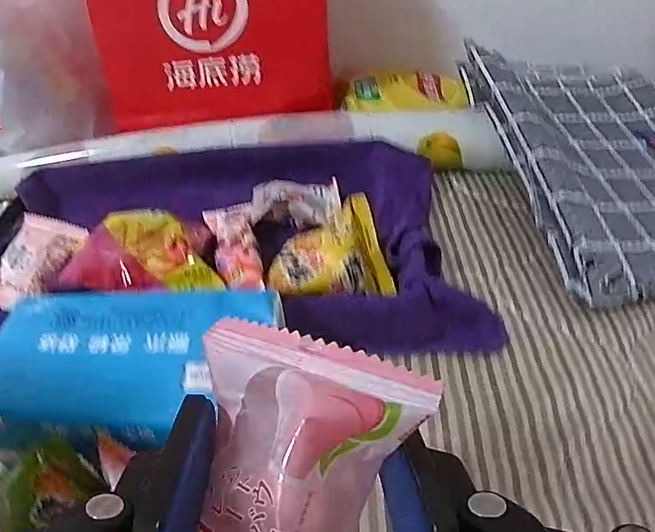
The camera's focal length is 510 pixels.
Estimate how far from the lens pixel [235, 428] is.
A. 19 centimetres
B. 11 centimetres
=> B.
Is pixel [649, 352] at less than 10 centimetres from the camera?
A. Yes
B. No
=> B.
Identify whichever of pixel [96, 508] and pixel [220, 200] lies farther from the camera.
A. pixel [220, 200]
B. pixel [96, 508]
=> A.
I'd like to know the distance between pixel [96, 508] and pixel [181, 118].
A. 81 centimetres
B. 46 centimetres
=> B.
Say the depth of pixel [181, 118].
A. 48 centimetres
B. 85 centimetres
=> A.
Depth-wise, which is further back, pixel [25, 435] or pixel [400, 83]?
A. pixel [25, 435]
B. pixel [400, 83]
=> B.
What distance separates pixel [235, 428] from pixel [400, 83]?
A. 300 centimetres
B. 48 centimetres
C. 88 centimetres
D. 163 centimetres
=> B.
